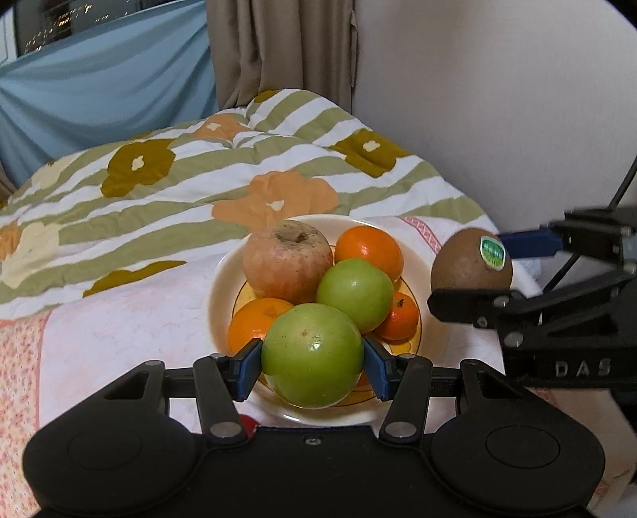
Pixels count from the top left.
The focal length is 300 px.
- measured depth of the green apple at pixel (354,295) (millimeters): 191
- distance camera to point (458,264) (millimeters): 143
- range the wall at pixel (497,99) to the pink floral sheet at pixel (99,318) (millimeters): 993
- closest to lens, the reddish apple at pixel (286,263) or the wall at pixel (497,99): reddish apple
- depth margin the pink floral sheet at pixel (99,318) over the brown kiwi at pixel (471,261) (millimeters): 100
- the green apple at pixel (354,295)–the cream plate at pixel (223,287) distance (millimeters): 114
